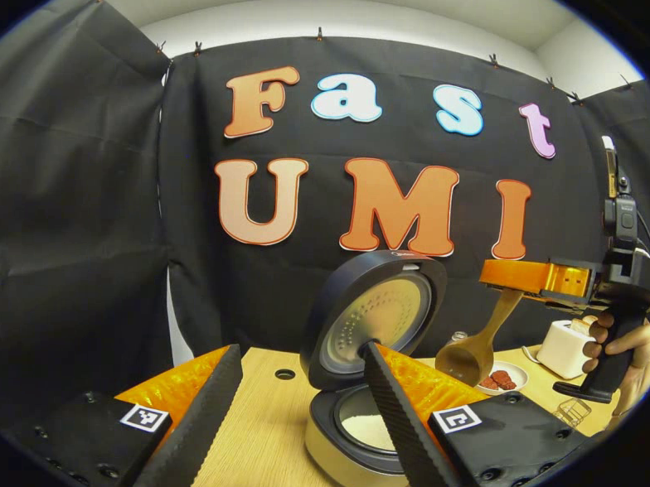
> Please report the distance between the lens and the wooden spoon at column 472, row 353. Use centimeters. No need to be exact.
24 cm
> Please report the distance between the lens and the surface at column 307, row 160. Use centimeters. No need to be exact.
77 cm
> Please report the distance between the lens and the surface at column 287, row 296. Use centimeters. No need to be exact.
83 cm
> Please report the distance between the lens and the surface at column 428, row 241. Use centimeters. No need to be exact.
76 cm
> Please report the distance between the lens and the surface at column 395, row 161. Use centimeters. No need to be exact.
75 cm
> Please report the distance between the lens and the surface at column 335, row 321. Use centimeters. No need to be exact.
29 cm
